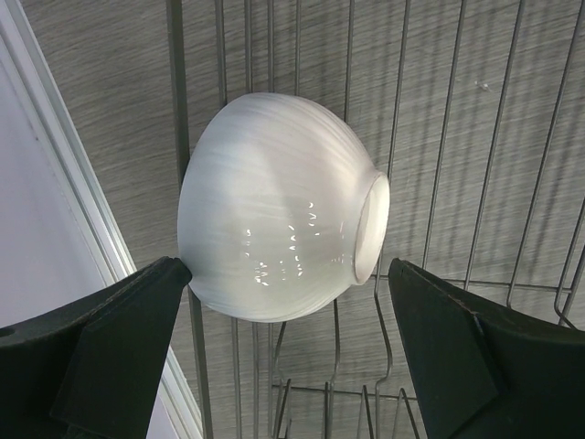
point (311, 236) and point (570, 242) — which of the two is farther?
point (570, 242)

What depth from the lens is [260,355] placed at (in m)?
0.313

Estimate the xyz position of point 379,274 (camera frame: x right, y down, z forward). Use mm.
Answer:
(66, 41, 274)

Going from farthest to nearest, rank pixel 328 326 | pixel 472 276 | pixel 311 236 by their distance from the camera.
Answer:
pixel 328 326 → pixel 472 276 → pixel 311 236

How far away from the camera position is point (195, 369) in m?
0.326

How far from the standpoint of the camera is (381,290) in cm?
28.0

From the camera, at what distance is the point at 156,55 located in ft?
0.779

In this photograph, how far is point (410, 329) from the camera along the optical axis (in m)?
0.124

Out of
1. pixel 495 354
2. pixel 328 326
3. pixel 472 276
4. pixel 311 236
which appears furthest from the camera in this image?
pixel 328 326

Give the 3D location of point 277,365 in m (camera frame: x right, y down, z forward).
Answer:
(-0.014, 0.126, 0.312)

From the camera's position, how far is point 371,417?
32.3 cm

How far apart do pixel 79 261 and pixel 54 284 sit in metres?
0.031

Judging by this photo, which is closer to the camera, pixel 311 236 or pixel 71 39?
pixel 311 236

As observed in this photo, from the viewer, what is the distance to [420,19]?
0.216m

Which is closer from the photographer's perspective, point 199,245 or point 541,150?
point 199,245

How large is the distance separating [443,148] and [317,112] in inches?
4.80

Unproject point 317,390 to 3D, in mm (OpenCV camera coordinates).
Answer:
(22, 151, 319)

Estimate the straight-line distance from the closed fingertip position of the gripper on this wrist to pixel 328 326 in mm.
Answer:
164

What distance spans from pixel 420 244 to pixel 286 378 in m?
0.167

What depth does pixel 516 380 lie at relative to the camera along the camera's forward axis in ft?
0.221

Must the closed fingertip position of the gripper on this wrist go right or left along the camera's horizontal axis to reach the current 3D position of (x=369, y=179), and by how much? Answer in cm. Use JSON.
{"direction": "right", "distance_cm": 3.6}

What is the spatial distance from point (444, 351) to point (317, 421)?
0.278 metres

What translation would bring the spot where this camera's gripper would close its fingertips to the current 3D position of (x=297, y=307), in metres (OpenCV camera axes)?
(0.005, 0.018, 0.002)

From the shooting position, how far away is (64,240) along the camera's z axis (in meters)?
0.306

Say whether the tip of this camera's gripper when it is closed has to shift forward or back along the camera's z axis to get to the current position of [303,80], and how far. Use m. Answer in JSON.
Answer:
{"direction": "forward", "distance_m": 0.085}

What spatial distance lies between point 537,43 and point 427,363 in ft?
0.696

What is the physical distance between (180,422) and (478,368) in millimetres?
358
